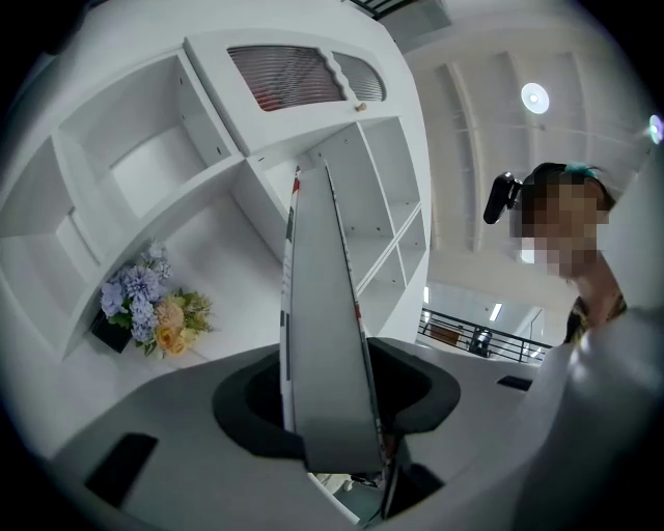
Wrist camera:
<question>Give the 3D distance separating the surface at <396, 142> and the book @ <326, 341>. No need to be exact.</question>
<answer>I'd say 32 cm.</answer>
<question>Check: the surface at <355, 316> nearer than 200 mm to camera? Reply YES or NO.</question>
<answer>YES.</answer>
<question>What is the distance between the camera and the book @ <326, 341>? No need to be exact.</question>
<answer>Depth: 7 cm.</answer>
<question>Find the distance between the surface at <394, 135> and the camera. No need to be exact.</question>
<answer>Looks like 22 cm.</answer>
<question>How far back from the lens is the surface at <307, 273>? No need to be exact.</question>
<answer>Its depth is about 9 cm.</answer>
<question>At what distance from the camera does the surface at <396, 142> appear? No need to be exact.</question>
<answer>Estimated at 23 cm.</answer>
